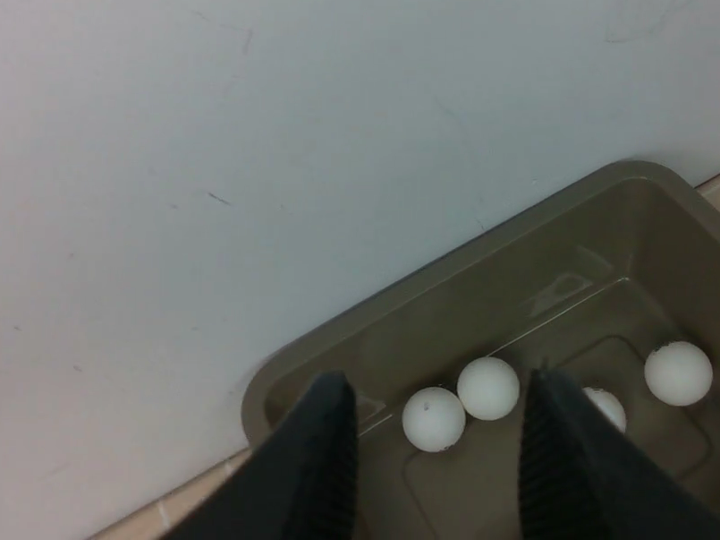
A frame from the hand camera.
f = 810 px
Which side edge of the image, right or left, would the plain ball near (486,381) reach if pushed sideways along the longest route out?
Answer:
left
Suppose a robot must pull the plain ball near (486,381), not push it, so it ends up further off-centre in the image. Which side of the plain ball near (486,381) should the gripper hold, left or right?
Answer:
right
